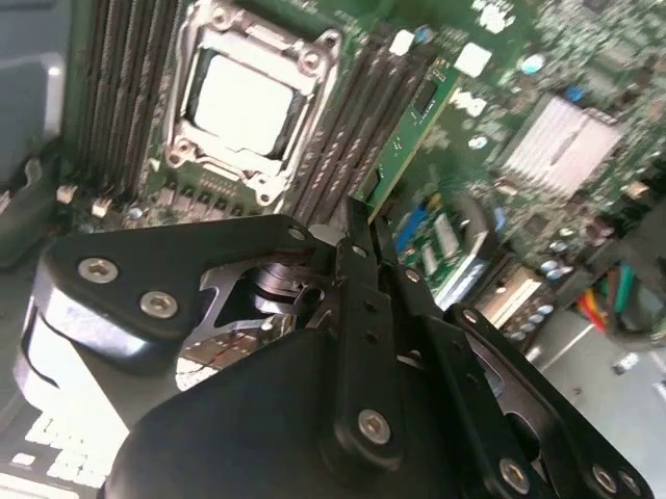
**What's the camera's distance to the surface at column 21, row 414?**
205 mm.

**Estimate the distance from the camera to the surface at column 530, row 437.**
95 mm.

**Q: distance between the surface at column 530, row 437 and the surface at column 549, row 454?**
7 mm.

**What's the distance to the surface at column 599, row 184 from the camera position?**
232 mm.

**Quick check: how far is the surface at column 21, row 414 from the surface at column 600, row 24?**
339 mm.

**From the camera's point of view, is the surface at column 600, row 24 more than 500 mm away? Reply YES or NO.**
NO.

**Report the point-to-point distance between the surface at column 599, row 184 and the surface at column 36, row 114.**
309 mm.

